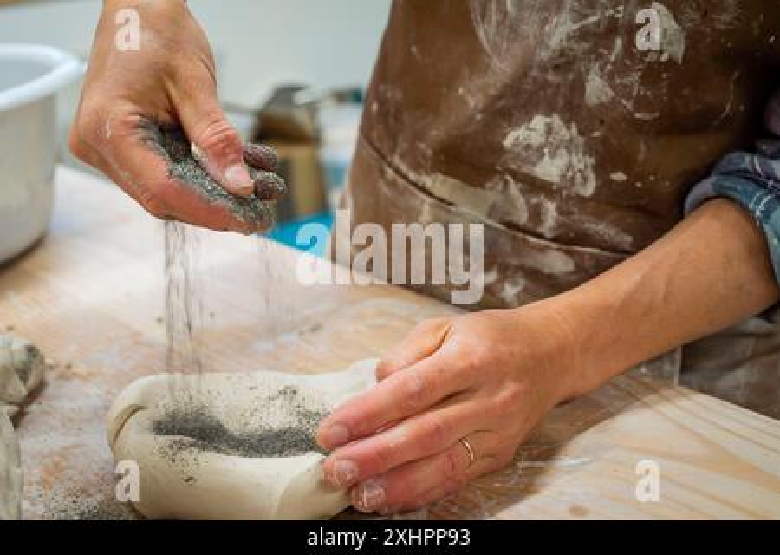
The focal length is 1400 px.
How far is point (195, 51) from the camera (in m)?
0.91
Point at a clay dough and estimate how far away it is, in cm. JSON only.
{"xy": [233, 441], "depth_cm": 89.7}
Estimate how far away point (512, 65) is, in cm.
102.0
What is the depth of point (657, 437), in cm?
92.6
